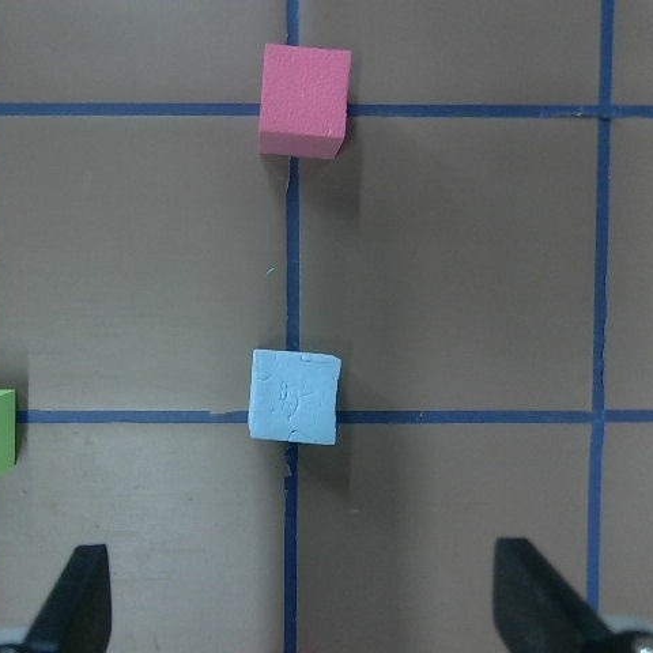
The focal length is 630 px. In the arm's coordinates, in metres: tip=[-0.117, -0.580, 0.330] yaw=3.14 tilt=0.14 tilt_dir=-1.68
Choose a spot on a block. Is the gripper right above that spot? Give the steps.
Block: pixel (304, 95)
Spot straight below the gripper: (264, 423)
Gap right in the image ≈ 0.032 m
Gap up in the image ≈ 0.222 m
Image right, in the arm's axes = (cos(yaw), sin(yaw)) = (cos(3.14), sin(3.14)) = (-1.000, 0.002)
Image up, in the arm's axes = (-sin(yaw), cos(yaw)) = (-0.002, -1.000)
Move = gap right × image right + gap up × image up = 0.032 × (-1.000, 0.002) + 0.222 × (-0.002, -1.000) = (-0.032, -0.222) m
New position = tip + move = (-0.117, -0.580) + (-0.032, -0.222) = (-0.149, -0.802) m
Distance to move = √((-0.032)² + (-0.222)²) = 0.224 m
Lined up (within 0.02 m)? 0.224 ≥ 0.02, so no
